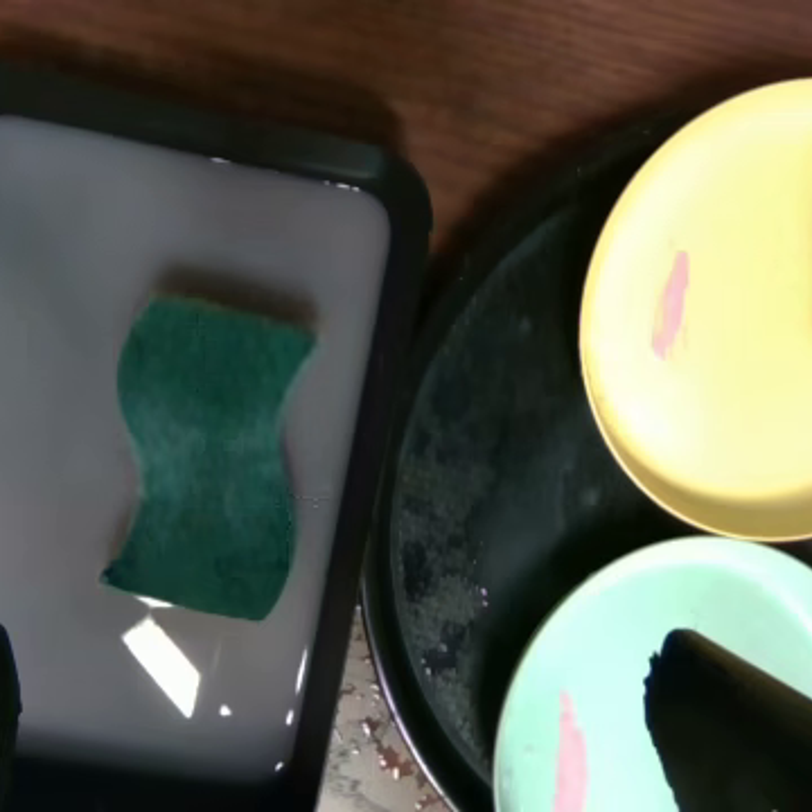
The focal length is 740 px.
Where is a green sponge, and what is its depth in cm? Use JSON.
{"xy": [210, 359], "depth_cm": 26.7}
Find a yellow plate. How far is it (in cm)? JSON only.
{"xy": [797, 312], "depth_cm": 31.5}
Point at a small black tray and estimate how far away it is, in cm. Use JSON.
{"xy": [513, 506], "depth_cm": 31.5}
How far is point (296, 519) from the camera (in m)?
0.30
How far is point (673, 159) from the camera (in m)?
0.29
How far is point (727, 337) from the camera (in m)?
0.31
